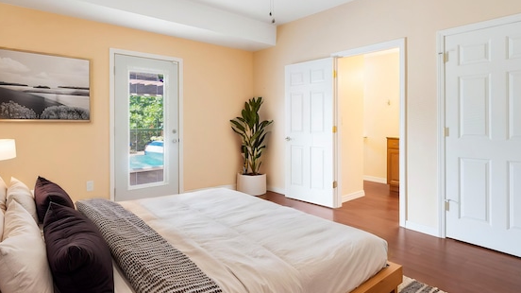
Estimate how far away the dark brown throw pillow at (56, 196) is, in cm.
177.2
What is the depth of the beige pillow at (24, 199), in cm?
177.7
